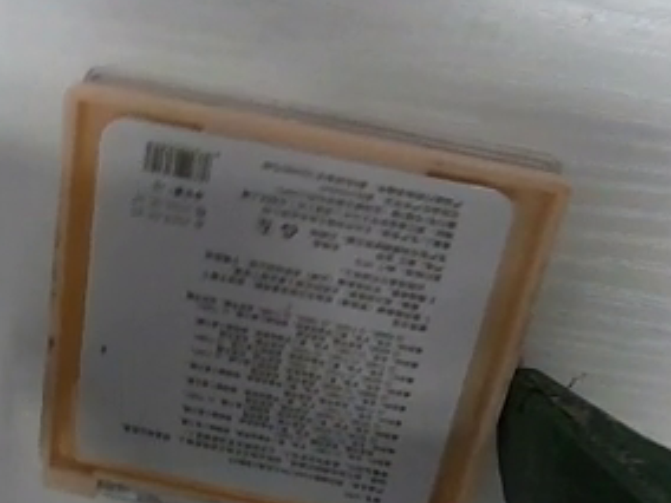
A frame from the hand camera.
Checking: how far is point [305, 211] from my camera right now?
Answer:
0.124 metres.
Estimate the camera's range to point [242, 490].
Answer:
0.143 metres.
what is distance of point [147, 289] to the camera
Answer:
0.130 metres.
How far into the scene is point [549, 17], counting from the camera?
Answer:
0.129 metres.
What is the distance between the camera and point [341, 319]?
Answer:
0.130 metres.
